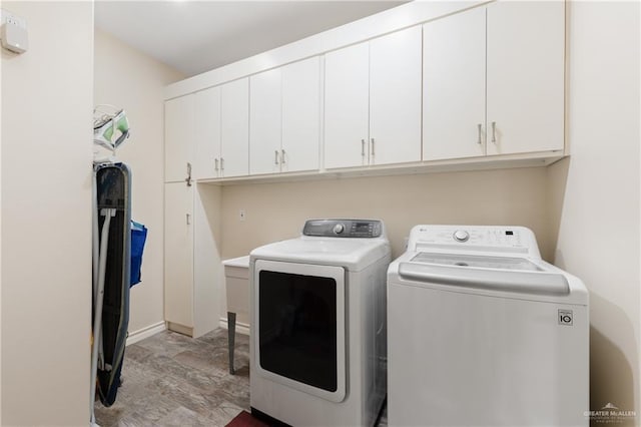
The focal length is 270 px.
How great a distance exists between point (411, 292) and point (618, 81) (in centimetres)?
106

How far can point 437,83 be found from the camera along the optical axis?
166 centimetres

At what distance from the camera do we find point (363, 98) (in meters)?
1.88

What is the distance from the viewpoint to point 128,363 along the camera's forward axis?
7.25 feet

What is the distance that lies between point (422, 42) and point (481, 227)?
1.18 meters

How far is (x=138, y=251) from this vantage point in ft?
5.44

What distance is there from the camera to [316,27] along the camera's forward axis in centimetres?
230

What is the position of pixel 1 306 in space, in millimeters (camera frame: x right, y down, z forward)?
(-1205, 350, 1033)

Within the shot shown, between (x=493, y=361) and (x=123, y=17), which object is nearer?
(x=493, y=361)

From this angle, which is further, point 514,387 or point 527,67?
point 527,67

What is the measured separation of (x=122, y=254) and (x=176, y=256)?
4.55 ft

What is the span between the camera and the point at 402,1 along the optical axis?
201 centimetres

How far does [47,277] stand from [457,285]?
1713 millimetres

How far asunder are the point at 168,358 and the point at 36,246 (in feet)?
5.20

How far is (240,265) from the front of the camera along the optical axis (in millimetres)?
2002

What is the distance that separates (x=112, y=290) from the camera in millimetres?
1479

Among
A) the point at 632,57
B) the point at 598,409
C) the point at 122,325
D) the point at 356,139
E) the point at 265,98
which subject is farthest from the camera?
the point at 265,98

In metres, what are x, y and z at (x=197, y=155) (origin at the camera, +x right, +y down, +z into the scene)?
(-1.18, -0.55, 2.63)

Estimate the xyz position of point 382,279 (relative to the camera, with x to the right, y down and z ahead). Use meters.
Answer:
(0.39, 0.41, 1.71)

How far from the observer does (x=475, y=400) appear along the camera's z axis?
3.48 ft

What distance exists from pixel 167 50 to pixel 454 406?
343cm

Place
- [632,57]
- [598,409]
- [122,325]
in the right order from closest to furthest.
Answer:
[632,57], [598,409], [122,325]

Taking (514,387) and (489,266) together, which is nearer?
(514,387)
